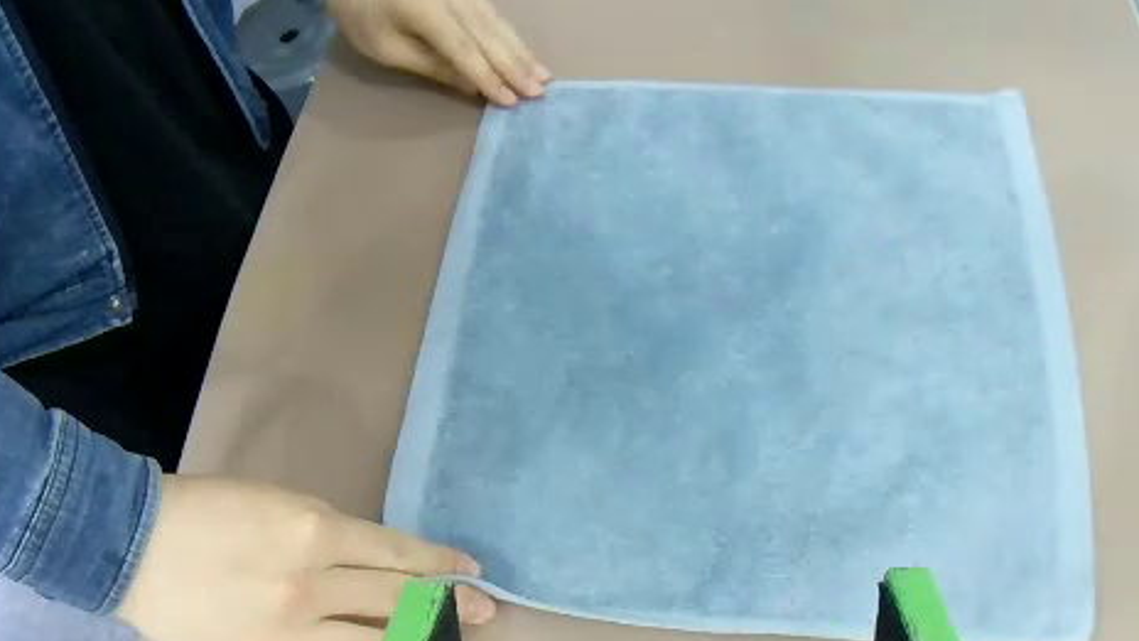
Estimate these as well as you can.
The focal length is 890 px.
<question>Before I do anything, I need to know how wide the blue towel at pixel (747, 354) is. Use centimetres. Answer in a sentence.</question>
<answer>From the image, the width of the blue towel at pixel (747, 354) is estimated at 35.3 cm.</answer>
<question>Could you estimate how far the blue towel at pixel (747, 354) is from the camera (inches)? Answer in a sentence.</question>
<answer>The camera is separated from the blue towel at pixel (747, 354) by 18.0 in.</answer>
